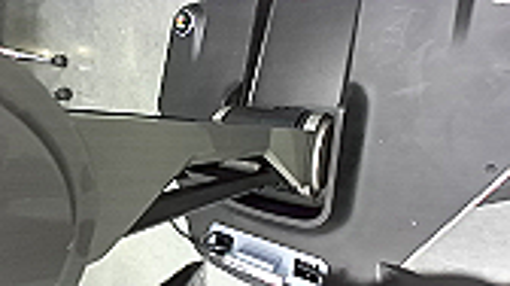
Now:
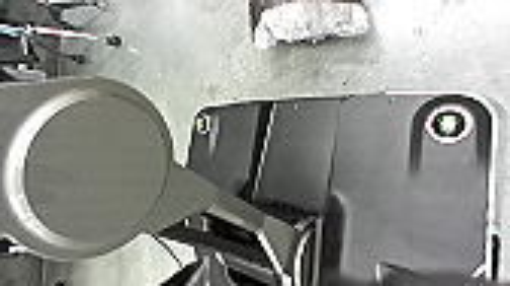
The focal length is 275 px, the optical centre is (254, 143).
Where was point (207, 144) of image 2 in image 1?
[190, 45]
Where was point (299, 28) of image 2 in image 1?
out of view
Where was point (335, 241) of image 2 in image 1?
[354, 135]
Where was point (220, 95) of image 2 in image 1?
hidden
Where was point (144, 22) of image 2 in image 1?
out of view
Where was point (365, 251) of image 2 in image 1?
[392, 142]
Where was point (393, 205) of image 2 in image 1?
[428, 86]
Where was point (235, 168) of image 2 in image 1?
[226, 71]
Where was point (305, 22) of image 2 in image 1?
out of view
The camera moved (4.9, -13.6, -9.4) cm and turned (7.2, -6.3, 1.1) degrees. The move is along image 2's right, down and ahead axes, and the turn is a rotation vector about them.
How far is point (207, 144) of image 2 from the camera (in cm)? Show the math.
Same point in image 1: (190, 45)
Lens distortion: small
Without the rotation = (190, 45) rotated by (-7.2, 6.3, -1.1) degrees = (221, 85)
Parallax in y = 85 − 144 = -59 px
Pixels from centre = 85 − 143 = -58 px
Depth = (focal length × move down − pixels from centre × move ahead) ÷ parallax = (275 × (-13.6) − (-58) × (-9.4)) ÷ (-59) = (-3740 − 545.2) ÷ (-59) = -4285.2 ÷ (-59) = 72.6 cm
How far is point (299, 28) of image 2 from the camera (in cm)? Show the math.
Same point in image 1: out of view, so can't triangulate
Estimated depth ≈ 71.0 cm
